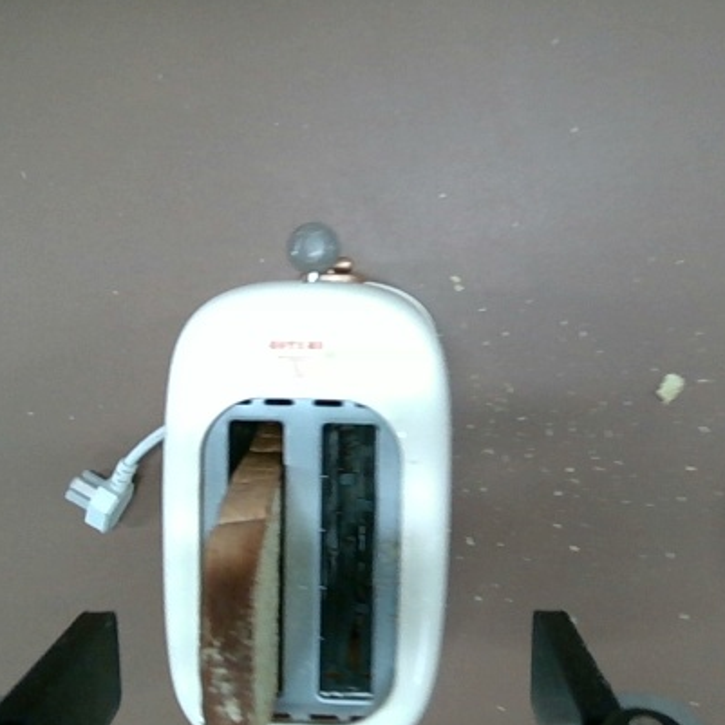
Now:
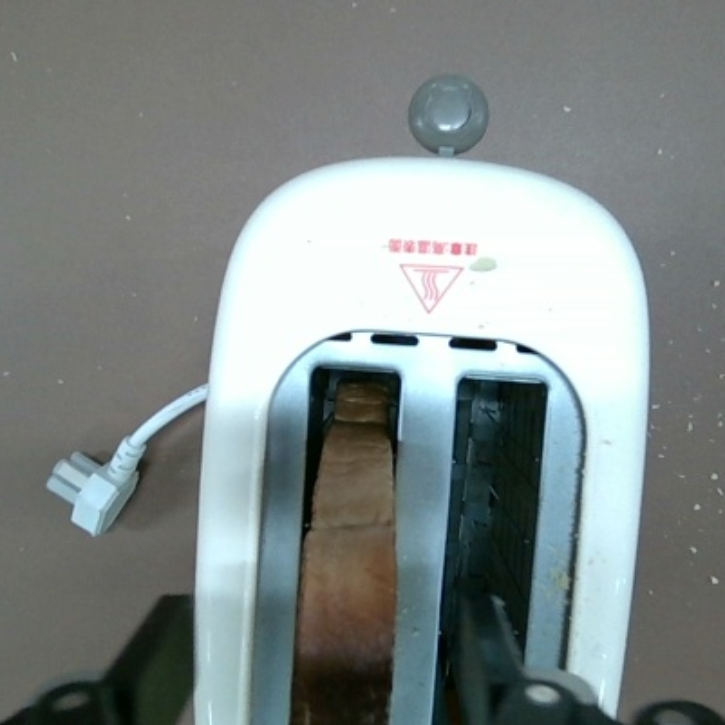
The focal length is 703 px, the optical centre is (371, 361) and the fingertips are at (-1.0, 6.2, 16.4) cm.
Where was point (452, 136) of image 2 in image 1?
[316, 264]
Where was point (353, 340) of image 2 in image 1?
[252, 404]
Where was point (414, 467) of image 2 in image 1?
[296, 481]
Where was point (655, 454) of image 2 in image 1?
[522, 455]
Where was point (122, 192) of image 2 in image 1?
[109, 274]
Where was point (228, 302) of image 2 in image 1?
[174, 382]
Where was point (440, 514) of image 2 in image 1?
[315, 510]
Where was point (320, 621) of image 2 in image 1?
[213, 573]
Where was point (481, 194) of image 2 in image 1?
[328, 308]
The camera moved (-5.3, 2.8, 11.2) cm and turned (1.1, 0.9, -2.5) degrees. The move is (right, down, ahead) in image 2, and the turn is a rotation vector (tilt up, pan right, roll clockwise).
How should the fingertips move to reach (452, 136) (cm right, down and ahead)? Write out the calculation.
Same point in image 1: (316, 264)
Lens distortion: small
Without the rotation = (316, 264) rotated by (-1.1, -0.9, 2.5) degrees = (309, 275)
Parallax in x = 309 - 452 = -143 px
Pixels from centre = 309 - 371 = -62 px
Depth = (focal length · move right - pixels from centre · move ahead) / parallax = (703 · (-5.3) - (-62) · 11.2) / (-143) = (-3725.9 - (-694.4)) / (-143) = -3031.5 / (-143) = 21.2 cm
Right of the camera = (x - centre x) · depth / focal length = (452 - 371) · 21.2 / 703 = 2.4 cm
Down from the camera = (y - centre y) · depth / focal length = (136 - 361) · 21.2 / 703 = -6.8 cm
From the fingertips = (right, down, depth) - fingertips = (2.4, -6.8, 21.2) - (-1.0, 6.2, 16.4) = (3.4, -13.0, 4.8) cm
Would the fingertips close on that exact spot? no
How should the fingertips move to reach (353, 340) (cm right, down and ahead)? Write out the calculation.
Same point in image 1: (252, 404)
Lens distortion: small
Without the rotation = (252, 404) rotated by (-1.1, -0.9, 2.5) degrees = (238, 412)
Parallax in x = 238 - 353 = -115 px
Pixels from centre = 238 - 371 = -133 px
Depth = (focal length · move right - pixels from centre · move ahead) / parallax = (703 · (-5.3) - (-133) · 11.2) / (-115) = (-3725.9 - (-1489.6)) / (-115) = -2236.3 / (-115) = 19.4 cm
Right of the camera = (x - centre x) · depth / focal length = (353 - 371) · 19.4 / 703 = -0.5 cm
Down from the camera = (y - centre y) · depth / focal length = (340 - 361) · 19.4 / 703 = -0.6 cm
From the fingertips = (right, down, depth) - fingertips = (-0.5, -0.6, 19.4) - (-1.0, 6.2, 16.4) = (0.5, -6.8, 3.0) cm
Would the fingertips close on that exact spot? no
